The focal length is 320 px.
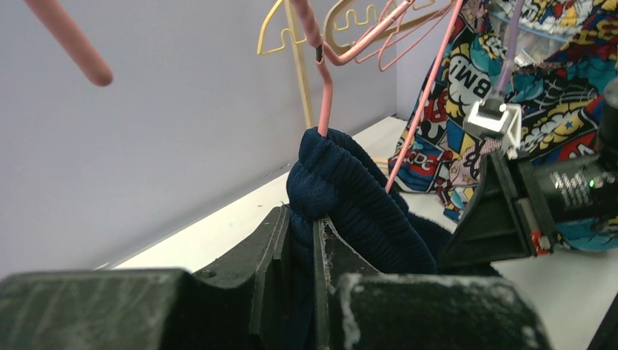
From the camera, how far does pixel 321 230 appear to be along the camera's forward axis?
0.11 metres

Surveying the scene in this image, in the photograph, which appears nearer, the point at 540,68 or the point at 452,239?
the point at 452,239

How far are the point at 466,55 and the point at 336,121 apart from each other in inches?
16.41

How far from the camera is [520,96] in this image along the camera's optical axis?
21.64 inches

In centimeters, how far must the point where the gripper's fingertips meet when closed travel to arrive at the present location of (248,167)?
72.5

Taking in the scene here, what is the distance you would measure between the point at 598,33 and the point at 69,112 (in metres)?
0.83

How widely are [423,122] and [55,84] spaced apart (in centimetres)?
76.0

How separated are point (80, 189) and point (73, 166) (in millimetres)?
51

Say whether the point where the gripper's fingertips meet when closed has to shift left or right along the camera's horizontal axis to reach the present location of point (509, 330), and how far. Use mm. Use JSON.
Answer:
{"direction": "right", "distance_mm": 25}

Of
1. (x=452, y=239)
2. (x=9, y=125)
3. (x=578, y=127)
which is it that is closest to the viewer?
(x=452, y=239)

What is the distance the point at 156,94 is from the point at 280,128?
326 millimetres

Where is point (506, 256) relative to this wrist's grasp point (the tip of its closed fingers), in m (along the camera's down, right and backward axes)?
(0.054, 0.180, -0.135)

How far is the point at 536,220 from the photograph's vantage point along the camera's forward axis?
0.874 ft

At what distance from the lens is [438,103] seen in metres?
0.74

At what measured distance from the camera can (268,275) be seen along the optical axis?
73 mm

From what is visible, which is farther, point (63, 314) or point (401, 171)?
point (401, 171)

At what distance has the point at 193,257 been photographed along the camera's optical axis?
677 mm

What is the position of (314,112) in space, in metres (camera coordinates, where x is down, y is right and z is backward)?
(-0.182, 0.003, -0.876)

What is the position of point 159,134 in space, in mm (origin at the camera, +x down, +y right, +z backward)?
(-94, -330, -674)

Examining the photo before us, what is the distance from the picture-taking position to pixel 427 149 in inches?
30.51

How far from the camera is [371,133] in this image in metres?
1.01

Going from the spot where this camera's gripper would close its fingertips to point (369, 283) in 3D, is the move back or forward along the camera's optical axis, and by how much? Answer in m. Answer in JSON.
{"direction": "back", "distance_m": 0.116}

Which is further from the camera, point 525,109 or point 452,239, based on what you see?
point 525,109

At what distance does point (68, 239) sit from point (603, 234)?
3.191ft

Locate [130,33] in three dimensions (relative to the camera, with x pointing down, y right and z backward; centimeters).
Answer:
(-26.4, -33.3, -56.8)

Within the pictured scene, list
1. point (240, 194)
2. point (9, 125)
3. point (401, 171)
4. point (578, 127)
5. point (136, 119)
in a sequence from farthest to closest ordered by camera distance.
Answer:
point (240, 194) → point (401, 171) → point (136, 119) → point (9, 125) → point (578, 127)

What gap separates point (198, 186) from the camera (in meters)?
0.78
